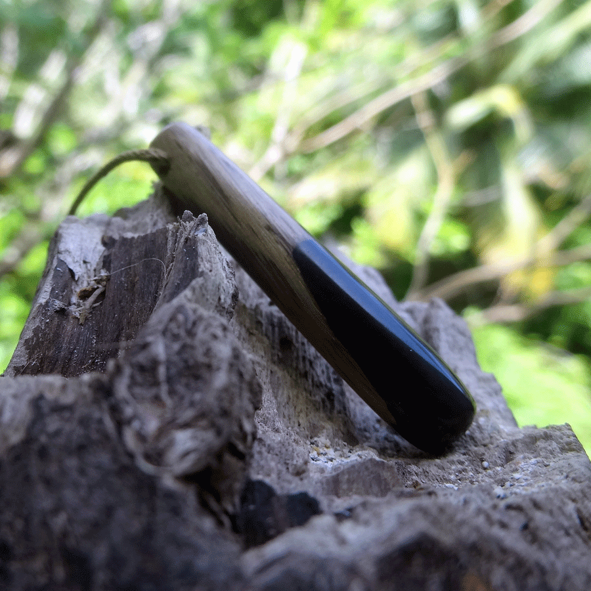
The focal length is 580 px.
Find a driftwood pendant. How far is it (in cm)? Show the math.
Location: (318, 293)
Endpoints: (161, 133), (458, 435)
Size in the image = √((458 - 161)² + (435 - 133)²) = 424 px
Physical size ≈ 5.6 cm
Depth = focal length × physical size / size in the image = 580 × 5.6 / 424 = 7.7 cm
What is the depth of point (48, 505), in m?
0.05
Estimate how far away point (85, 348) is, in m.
0.08
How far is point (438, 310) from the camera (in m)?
0.11
